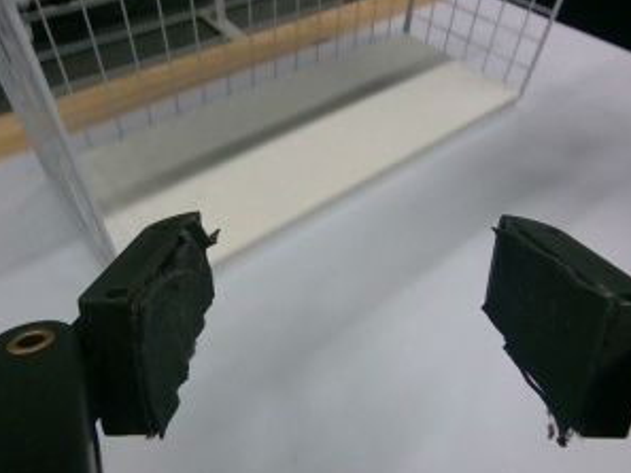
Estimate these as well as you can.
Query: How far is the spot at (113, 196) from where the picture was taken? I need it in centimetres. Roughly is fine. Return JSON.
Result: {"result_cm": 32}
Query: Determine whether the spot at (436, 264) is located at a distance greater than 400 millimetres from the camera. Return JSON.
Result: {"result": false}
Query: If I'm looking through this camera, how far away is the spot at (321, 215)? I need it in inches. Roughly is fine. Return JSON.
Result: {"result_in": 13}
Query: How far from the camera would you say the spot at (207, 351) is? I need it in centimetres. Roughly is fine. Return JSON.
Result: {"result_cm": 26}
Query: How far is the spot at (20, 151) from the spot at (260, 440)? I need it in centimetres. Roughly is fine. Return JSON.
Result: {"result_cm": 33}
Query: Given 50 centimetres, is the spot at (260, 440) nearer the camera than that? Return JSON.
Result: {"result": true}
